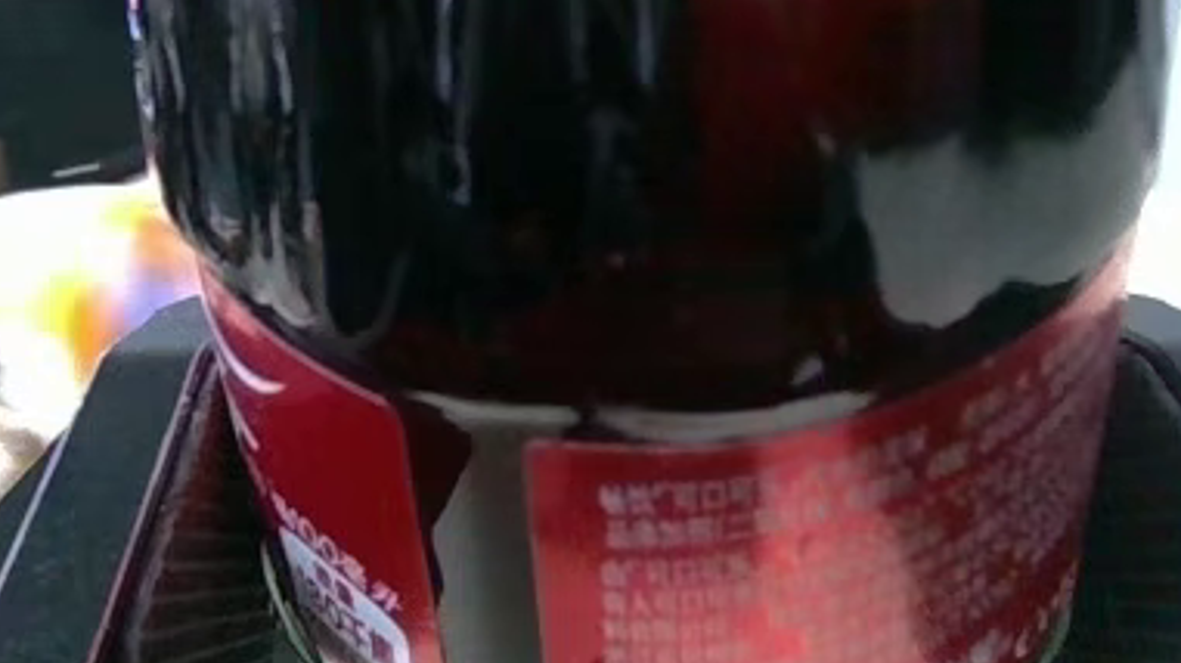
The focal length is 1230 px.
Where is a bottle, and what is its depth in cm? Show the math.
Pixel: (640, 466)
Edges: (184, 232), (1129, 232)
Apparent size = 1129 − 184 = 945 px
True size ≈ 4.3 cm
Distance from the camera = focal length × true size ÷ apparent size = 1230 × 4.3 ÷ 945 = 5.6 cm
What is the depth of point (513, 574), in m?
0.056
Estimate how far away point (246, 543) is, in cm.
6.9
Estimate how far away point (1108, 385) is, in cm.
6.3
